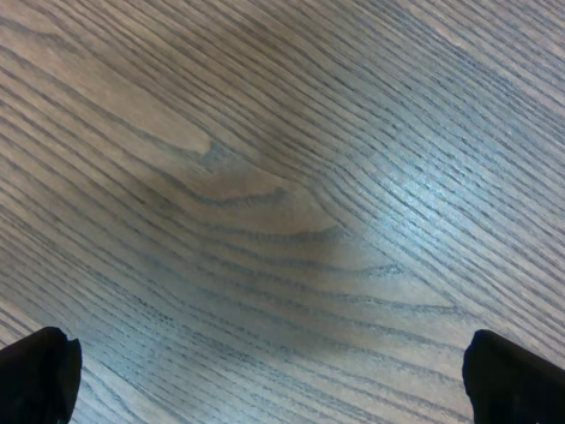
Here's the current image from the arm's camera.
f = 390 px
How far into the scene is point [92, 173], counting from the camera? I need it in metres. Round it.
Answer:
0.18
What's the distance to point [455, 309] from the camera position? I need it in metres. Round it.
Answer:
0.18
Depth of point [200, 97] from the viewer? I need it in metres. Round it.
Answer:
0.17
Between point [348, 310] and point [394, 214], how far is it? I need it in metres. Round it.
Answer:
0.05
